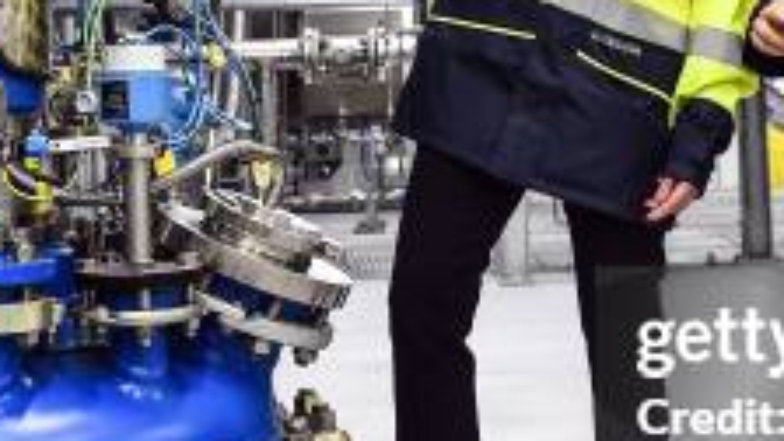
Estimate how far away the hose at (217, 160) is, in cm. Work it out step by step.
Edge pixels: (155, 180), (277, 151)
Actual size ~ 16.5 cm
Apparent size = sqrt((277 - 155)**2 + (180 - 151)**2) = 125 px
Focal length ~ 1440 px
Distance = focal length * actual size / apparent size = 1440 * 16.5 / 125 = 190.1 cm
